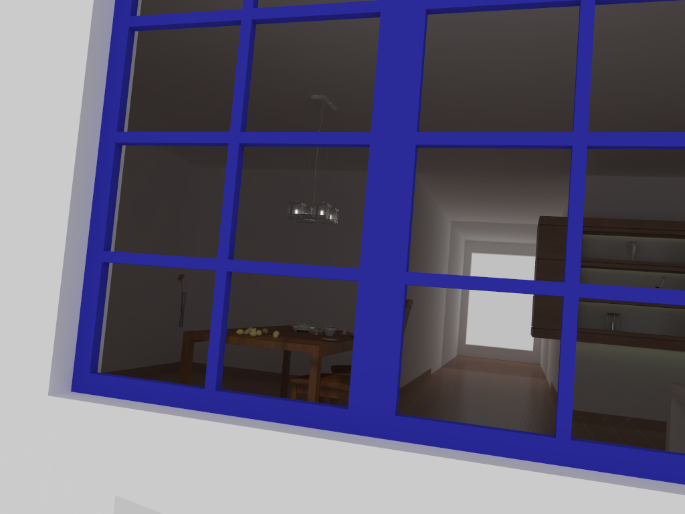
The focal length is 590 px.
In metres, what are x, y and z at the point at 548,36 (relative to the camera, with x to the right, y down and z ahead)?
(1.09, -1.17, 3.15)

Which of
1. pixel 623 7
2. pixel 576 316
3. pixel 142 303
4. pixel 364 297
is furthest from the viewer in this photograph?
pixel 142 303

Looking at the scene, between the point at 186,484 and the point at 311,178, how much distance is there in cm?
576

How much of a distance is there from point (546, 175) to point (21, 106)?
5.57 m

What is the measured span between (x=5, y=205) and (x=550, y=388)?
8025 mm

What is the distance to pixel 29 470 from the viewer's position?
1551 millimetres

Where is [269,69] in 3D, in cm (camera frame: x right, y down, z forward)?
(-49, -125, 395)

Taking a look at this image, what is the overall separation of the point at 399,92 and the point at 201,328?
620cm

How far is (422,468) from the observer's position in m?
1.27

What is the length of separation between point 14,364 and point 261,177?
572 cm

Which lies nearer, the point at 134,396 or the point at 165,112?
the point at 134,396

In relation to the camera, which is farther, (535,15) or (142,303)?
(142,303)

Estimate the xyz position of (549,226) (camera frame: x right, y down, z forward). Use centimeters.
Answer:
(204, -30, 585)

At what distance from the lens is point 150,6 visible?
3.18m

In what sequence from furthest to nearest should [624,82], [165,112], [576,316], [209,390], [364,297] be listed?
[165,112] > [624,82] > [209,390] > [364,297] > [576,316]

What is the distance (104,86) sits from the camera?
5.54ft

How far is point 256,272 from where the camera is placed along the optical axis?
1508mm

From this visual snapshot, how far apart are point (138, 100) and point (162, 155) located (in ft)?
5.72

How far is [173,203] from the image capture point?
6843 millimetres

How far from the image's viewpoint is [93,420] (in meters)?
1.51

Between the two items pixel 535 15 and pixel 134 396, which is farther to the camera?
pixel 535 15

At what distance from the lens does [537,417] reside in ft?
19.5

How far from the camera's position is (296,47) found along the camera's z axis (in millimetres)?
3562
